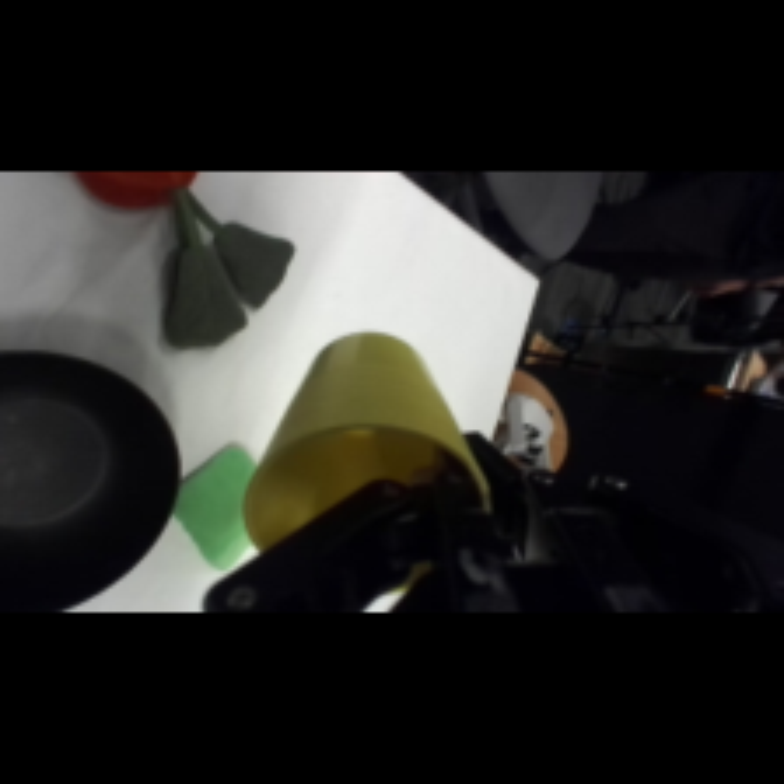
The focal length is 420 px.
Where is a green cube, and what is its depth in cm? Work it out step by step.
Position in the image: (218, 502)
Opposite edges: (211, 564), (216, 453)
Apparent span = sqrt((216 - 211)**2 + (564 - 453)**2) = 111 px
Physical span ~ 9.4 cm
Distance from the camera = focal length * physical span / apparent span = 420 * 9.4 / 111 = 35.6 cm
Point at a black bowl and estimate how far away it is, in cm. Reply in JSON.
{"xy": [71, 460], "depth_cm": 31.4}
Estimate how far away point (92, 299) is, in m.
0.314
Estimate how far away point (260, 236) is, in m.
0.354
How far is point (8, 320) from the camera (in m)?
0.287
